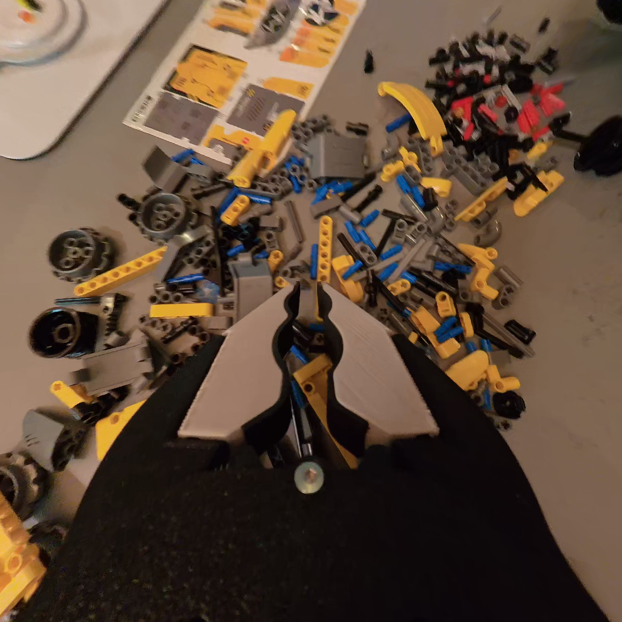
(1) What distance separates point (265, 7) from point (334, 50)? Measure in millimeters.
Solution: Around 77 millimeters
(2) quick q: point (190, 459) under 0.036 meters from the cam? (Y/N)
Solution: N
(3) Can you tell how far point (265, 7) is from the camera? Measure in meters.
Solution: Around 0.226 meters
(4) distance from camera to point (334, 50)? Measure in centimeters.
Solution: Around 21.5 centimeters
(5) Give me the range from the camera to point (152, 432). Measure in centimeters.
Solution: Around 6.4 centimeters
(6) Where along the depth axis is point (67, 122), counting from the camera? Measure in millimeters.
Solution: Around 201 millimeters
